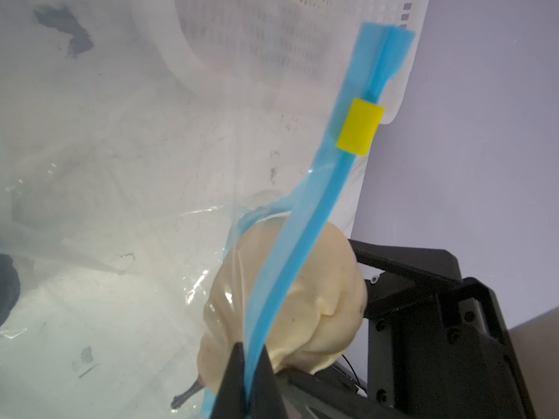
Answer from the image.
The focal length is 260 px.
sensor-to-spot at pixel (109, 309) distance (millimeters):
221
the spot at pixel (57, 372) depth estimate (millimeters):
198
distance the spot at pixel (424, 113) to the spot at pixel (123, 58) (millimeters):
613
direct distance the spot at pixel (62, 389)–the spot at pixel (263, 20) (millimeters):
376
depth order the spot at pixel (263, 20) vs the spot at pixel (123, 58) - farther:
spot at pixel (263, 20)
the spot at pixel (62, 389) depth (from camera) (millimeters):
206
